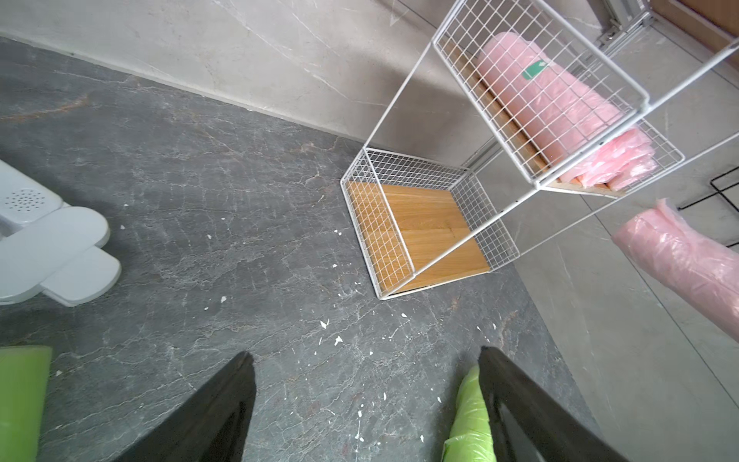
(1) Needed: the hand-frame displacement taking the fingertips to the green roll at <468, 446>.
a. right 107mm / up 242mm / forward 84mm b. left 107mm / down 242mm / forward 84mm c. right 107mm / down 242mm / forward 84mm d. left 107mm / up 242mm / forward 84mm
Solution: c
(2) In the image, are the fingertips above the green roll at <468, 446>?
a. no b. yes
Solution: b
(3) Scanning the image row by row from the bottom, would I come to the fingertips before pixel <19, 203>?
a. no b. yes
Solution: b
